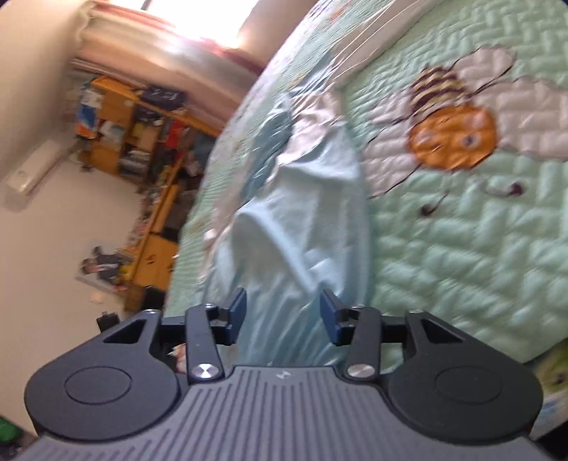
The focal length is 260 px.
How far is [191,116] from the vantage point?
226.5cm

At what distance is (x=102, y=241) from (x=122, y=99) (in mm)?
1328

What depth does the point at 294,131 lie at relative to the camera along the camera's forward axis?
41.7 cm

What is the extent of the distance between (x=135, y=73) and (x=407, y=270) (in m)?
2.864

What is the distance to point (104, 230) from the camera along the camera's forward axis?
2069 millimetres

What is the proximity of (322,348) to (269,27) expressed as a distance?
2.574 m

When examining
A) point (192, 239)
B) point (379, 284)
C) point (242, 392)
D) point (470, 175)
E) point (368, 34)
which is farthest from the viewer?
point (192, 239)

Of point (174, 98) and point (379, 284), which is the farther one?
point (174, 98)

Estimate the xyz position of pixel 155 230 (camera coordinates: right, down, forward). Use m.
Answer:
(-0.946, -0.005, 1.795)

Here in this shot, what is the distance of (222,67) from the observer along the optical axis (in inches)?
81.68

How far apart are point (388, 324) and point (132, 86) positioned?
9.402 feet

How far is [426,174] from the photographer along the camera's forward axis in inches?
6.07

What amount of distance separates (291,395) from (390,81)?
277 millimetres

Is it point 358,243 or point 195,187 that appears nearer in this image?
point 358,243

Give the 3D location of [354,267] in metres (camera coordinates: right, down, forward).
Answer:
(0.049, 0.025, 0.179)

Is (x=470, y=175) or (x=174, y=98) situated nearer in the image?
(x=470, y=175)

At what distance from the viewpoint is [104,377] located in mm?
45

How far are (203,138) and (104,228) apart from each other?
1277 mm

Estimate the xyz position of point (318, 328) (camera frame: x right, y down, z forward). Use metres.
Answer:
(0.025, 0.071, 0.184)

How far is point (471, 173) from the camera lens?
0.399 feet

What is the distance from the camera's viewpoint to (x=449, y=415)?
0.037 meters

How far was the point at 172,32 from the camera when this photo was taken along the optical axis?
1775 millimetres

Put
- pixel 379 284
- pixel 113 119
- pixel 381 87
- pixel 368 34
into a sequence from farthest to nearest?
pixel 113 119 → pixel 368 34 → pixel 381 87 → pixel 379 284
